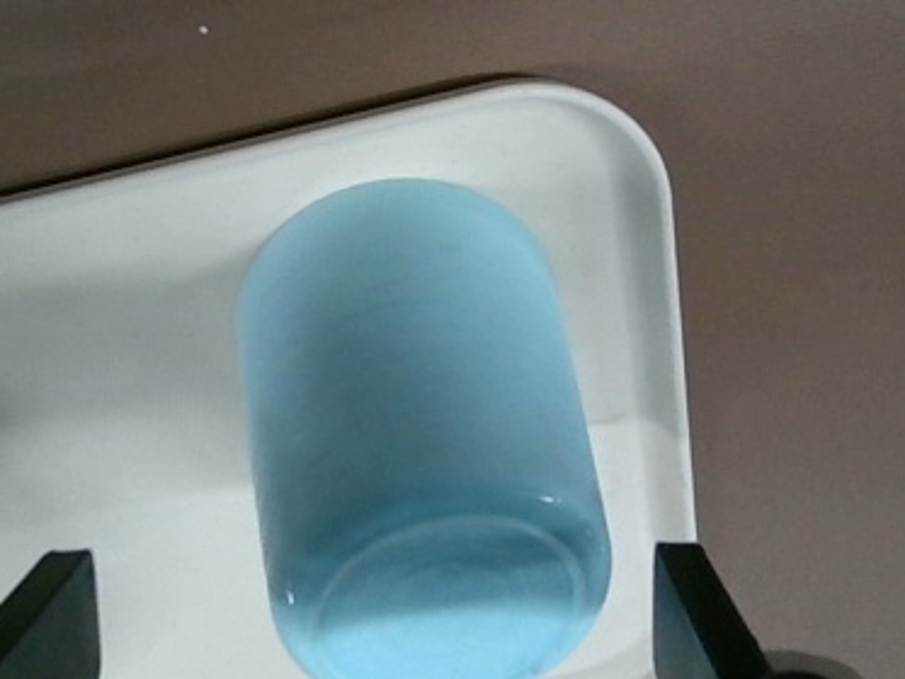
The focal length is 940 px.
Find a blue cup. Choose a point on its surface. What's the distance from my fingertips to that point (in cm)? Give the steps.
Where the fingertips would meet: at (380, 564), depth ~ 16.4 cm
Blue cup: at (420, 435), depth ~ 14.6 cm
Forward = object depth - fingertip depth = 14.6 - 16.4 = -1.8 cm
Right of the fingertips ~ 0.7 cm
Down from the fingertips ~ -2.7 cm
Total distance = sqrt(forward**2 + right**2 + down**2) = sqrt((-1.8)**2 + 0.7**2 + (-2.7)**2) = 3.3 cm
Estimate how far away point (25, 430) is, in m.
0.221
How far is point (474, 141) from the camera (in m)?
0.205
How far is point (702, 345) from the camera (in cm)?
24.4
